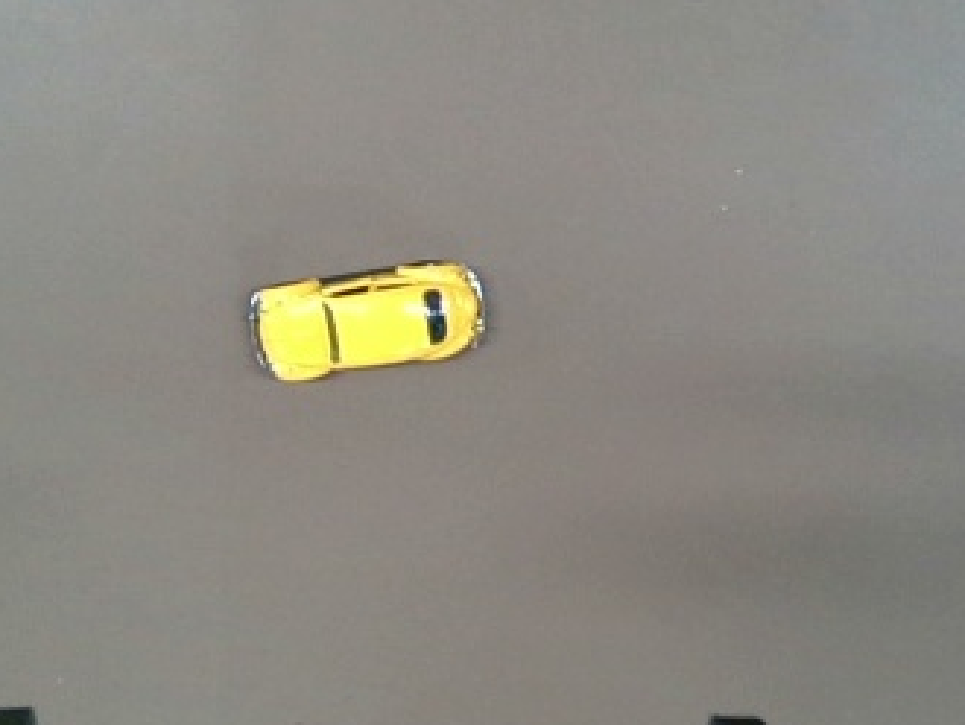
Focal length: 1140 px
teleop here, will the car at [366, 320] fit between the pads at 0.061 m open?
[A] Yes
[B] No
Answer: A
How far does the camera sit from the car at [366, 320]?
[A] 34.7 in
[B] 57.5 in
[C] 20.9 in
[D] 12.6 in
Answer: C
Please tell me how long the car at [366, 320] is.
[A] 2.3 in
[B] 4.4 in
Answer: B
